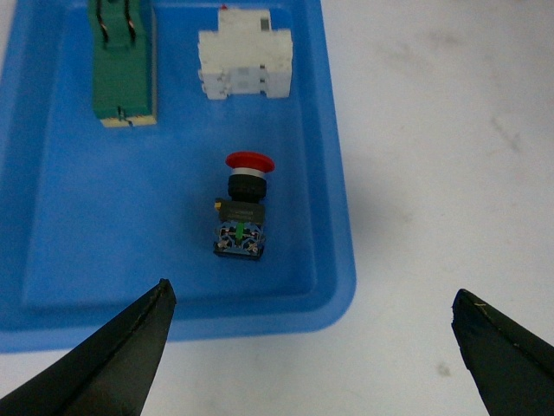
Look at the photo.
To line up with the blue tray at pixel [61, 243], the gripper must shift left.
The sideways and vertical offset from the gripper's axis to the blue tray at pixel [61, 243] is 17 centimetres to the left and 8 centimetres down.
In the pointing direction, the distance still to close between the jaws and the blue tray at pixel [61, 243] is 13 centimetres.
